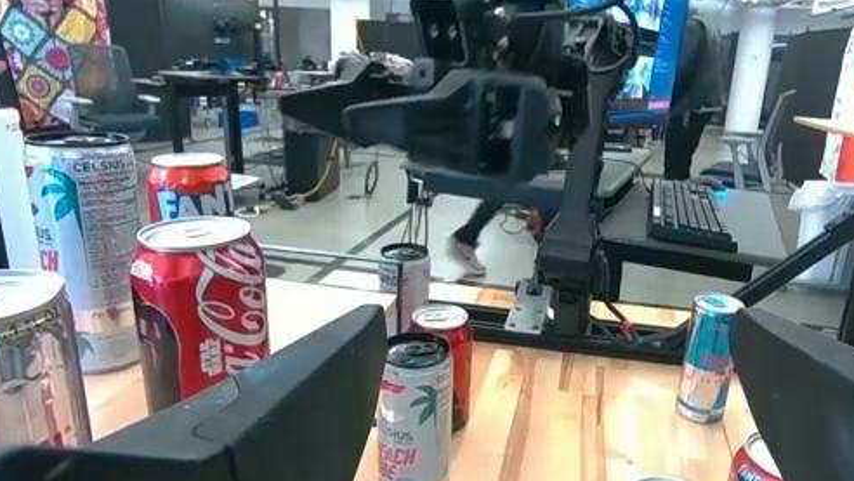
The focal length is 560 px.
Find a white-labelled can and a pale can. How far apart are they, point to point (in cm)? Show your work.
White-labelled can: pixel (407, 261), depth ≈ 59.5 cm
Pale can: pixel (82, 183), depth ≈ 34.0 cm
Gap in the image plane ≈ 16.4 cm
Depth gap = 59.5 − 34.0 = 25.5 cm
Distance = √(gap in the image plane² + depth gap²) = √(16.4² + 25.5²) = 30.3 cm
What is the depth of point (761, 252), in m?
1.008
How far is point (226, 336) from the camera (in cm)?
27.4
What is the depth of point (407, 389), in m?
0.398
